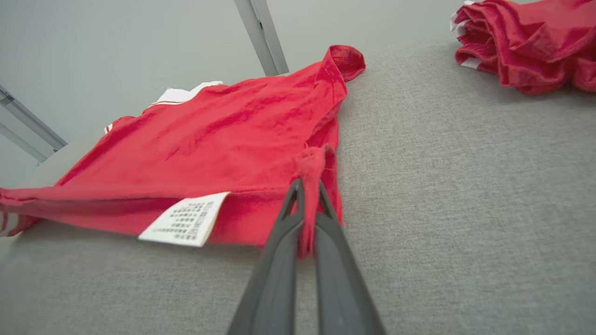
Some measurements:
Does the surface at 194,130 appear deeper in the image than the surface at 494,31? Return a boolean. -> True
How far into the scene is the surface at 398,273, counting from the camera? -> Approximately 12.3 centimetres
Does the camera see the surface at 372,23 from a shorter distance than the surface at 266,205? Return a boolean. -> False
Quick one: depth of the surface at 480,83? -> Approximately 20.6 centimetres
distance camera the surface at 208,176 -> Approximately 20.9 centimetres
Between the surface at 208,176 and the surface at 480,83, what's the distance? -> Approximately 26.4 centimetres
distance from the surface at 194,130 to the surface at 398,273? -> Approximately 25.1 centimetres
